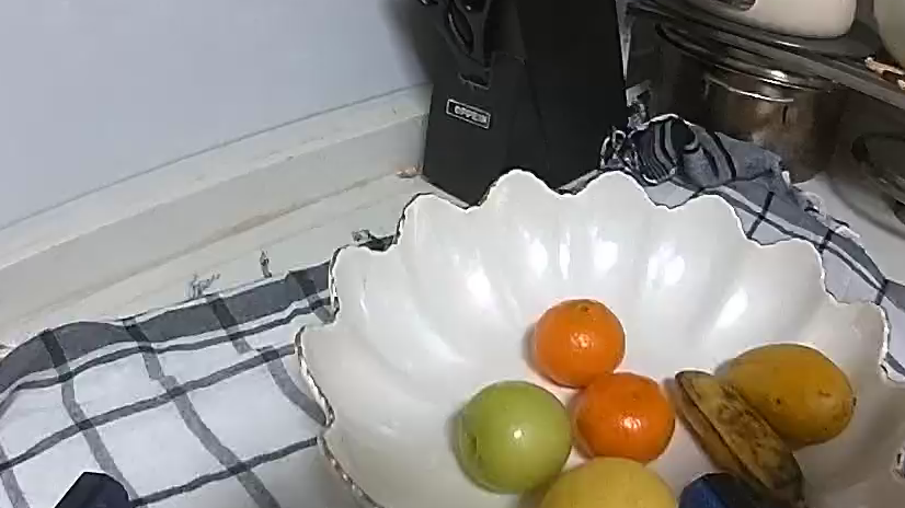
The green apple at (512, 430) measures 4.9 centimetres across.
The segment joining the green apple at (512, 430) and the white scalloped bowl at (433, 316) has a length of 10.7 centimetres.
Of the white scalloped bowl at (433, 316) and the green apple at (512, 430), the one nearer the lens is the green apple.
